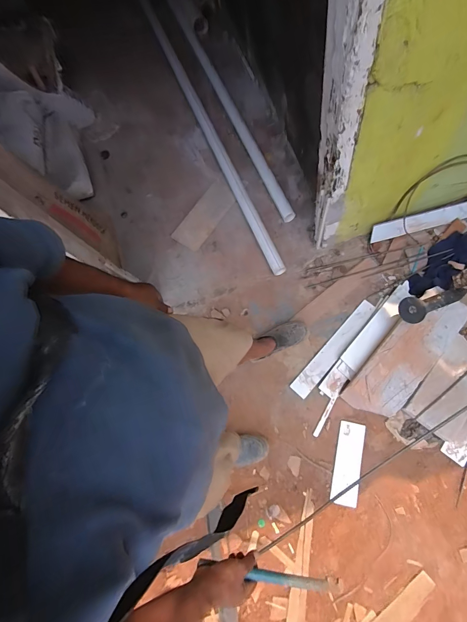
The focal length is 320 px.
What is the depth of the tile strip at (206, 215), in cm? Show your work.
Endpoints: (227, 185), (180, 244)
Actual span ≈ 36.3 cm
Span in the image = sqrt((227 - 180)^2 + (244 - 185)^2) = 75 px
Depth = focal length * actual span / span in the image = 320 * 36.3 / 75 = 154.9 cm
